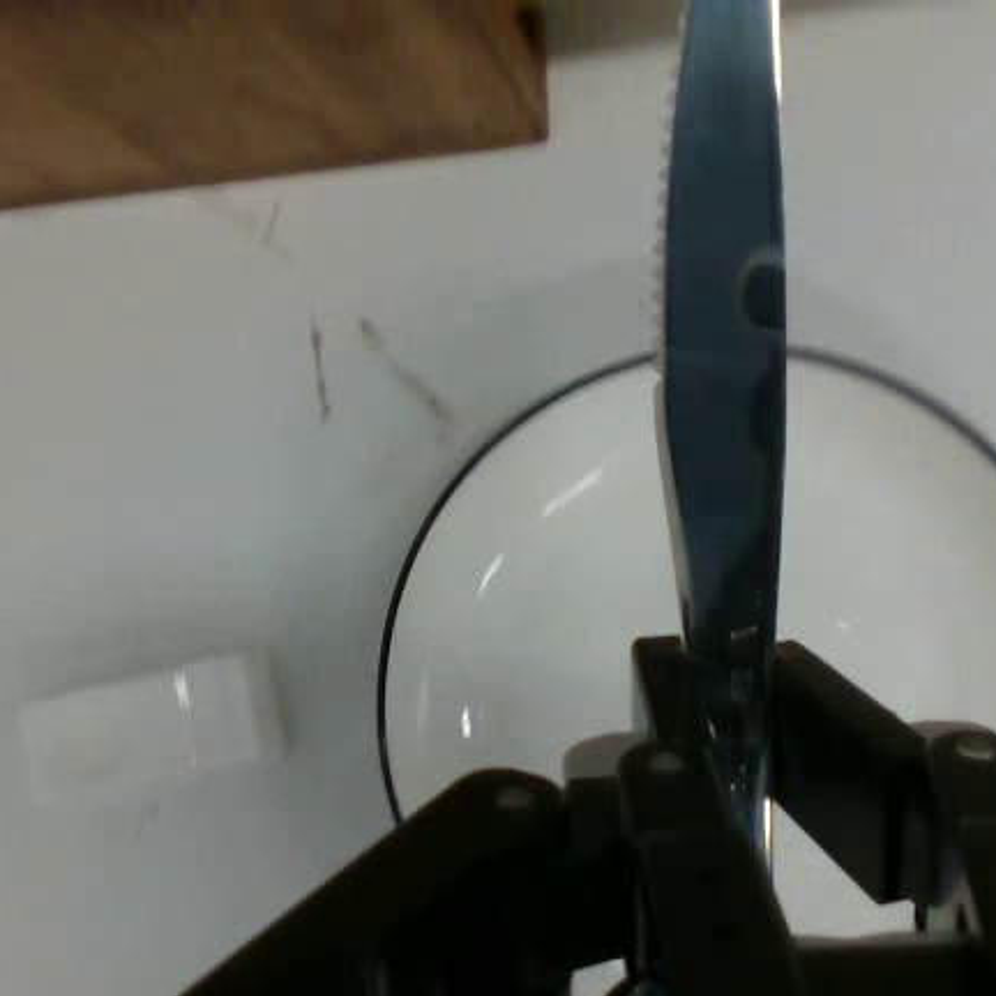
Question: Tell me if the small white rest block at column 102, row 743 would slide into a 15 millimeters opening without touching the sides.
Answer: no

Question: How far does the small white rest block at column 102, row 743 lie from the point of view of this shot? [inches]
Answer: about 15.8 inches

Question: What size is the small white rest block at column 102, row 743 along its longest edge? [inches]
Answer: about 2.9 inches

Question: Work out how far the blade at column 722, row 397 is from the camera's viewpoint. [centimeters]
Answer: about 17.2 centimeters

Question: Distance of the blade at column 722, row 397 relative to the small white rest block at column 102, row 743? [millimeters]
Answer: about 281 millimeters

